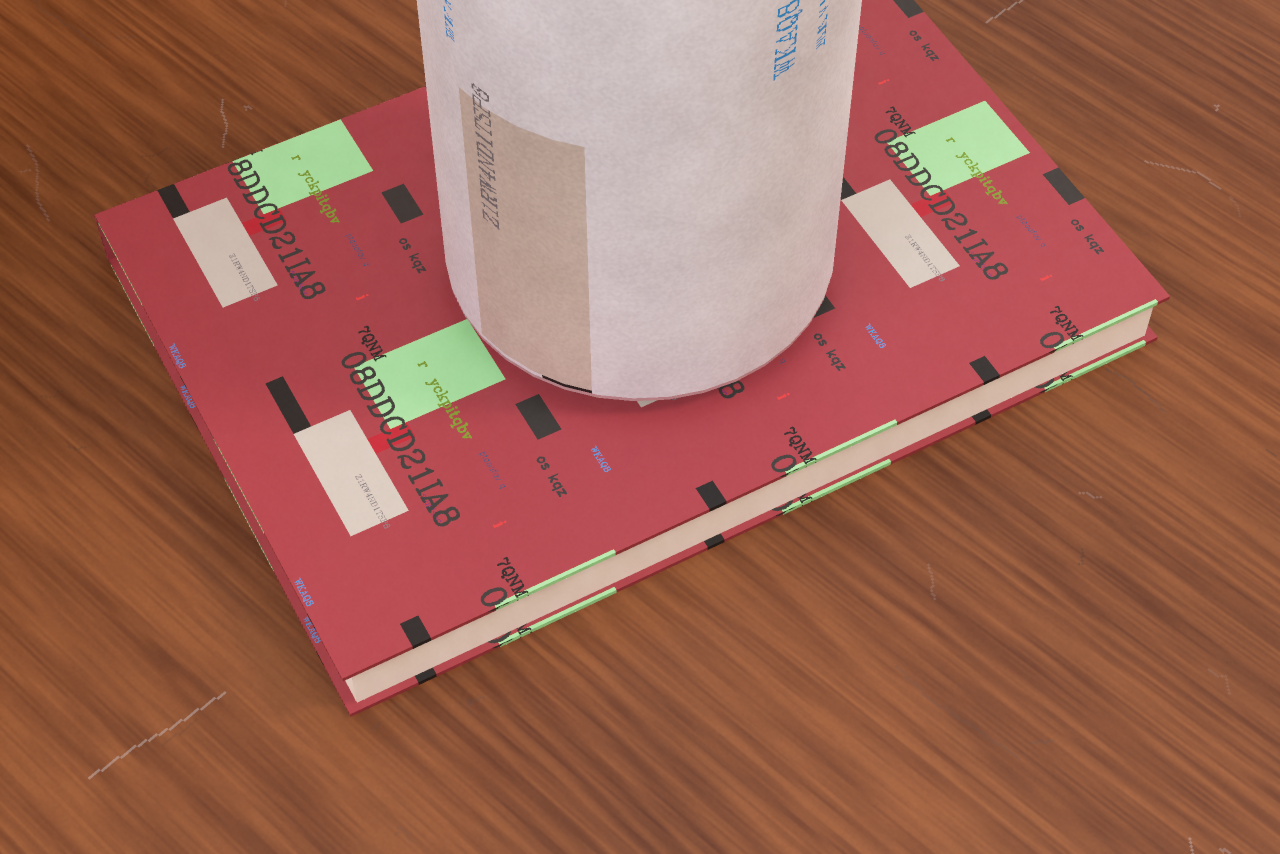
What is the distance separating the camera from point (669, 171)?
0.36 m

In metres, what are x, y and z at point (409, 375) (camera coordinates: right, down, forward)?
(-0.043, -0.010, 0.424)

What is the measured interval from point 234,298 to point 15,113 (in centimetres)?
8.2

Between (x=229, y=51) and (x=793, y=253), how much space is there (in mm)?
155

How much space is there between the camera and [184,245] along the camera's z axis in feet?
1.45

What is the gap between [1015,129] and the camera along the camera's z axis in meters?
0.46

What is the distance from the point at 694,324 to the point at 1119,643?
3.73 inches

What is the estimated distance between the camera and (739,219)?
0.38 m

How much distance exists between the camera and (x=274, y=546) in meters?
0.40

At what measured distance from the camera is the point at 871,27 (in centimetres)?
47.5

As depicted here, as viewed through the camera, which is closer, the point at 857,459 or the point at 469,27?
the point at 469,27

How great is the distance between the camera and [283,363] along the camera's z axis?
1.396ft

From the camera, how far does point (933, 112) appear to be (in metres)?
0.46

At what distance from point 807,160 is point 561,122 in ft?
0.15

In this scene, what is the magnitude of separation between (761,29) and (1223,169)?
6.37 inches

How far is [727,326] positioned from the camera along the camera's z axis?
1.321ft

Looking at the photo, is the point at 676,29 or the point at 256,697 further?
the point at 256,697

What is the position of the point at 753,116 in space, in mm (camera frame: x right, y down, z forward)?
(18, -49, 361)

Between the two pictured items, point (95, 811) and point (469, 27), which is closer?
point (469, 27)

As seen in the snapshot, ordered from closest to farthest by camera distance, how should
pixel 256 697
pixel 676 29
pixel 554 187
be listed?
pixel 676 29, pixel 554 187, pixel 256 697

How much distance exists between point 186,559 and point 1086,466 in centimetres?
16.7

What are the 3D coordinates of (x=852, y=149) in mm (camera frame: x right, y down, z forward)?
(42, -55, 456)

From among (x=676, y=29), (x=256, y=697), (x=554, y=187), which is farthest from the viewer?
(x=256, y=697)
